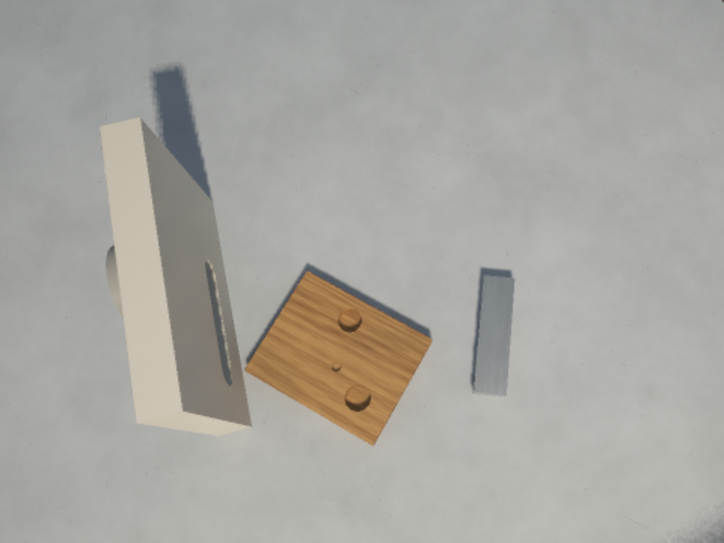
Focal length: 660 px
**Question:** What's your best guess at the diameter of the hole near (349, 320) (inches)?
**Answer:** 0.7 inches

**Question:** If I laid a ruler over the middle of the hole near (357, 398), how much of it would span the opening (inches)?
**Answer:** 0.7 inches

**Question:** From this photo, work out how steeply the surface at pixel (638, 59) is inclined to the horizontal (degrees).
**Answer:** 0 deg

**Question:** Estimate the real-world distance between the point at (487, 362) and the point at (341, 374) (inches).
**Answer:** 4.1 inches

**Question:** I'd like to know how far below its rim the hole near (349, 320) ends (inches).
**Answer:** 0.3 inches

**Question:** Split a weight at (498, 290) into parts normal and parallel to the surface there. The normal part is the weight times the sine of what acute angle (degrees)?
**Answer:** 90 deg

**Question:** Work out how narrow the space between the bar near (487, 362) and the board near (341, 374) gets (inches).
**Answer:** 1.3 inches

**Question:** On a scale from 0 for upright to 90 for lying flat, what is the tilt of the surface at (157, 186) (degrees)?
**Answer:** 0 deg

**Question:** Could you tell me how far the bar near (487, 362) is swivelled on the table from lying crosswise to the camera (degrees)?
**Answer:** 82 deg

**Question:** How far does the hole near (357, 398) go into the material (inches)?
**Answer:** 0.3 inches

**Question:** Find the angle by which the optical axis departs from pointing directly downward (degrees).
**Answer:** 18 deg

